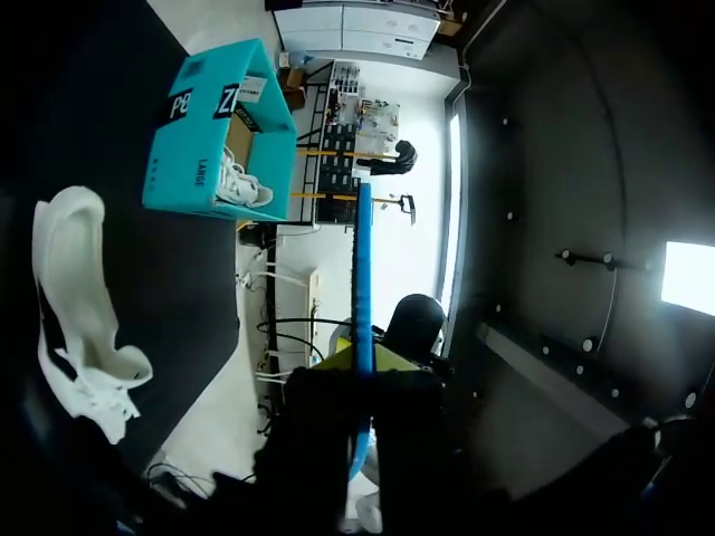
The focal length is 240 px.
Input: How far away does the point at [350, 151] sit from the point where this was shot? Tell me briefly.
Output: 258 centimetres or so.
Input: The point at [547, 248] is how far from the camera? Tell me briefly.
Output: Roughly 223 centimetres from the viewpoint.
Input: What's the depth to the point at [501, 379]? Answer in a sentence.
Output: Its depth is about 274 centimetres.
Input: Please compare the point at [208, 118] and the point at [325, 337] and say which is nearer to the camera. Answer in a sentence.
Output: The point at [208, 118] is closer.
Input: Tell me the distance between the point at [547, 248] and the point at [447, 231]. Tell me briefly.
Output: Estimated: 152 centimetres.
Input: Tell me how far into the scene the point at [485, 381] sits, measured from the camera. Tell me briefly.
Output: Looks like 307 centimetres.
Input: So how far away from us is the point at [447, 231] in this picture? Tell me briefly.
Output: Around 333 centimetres.
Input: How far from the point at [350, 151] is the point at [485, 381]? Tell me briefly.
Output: 390 centimetres or so.
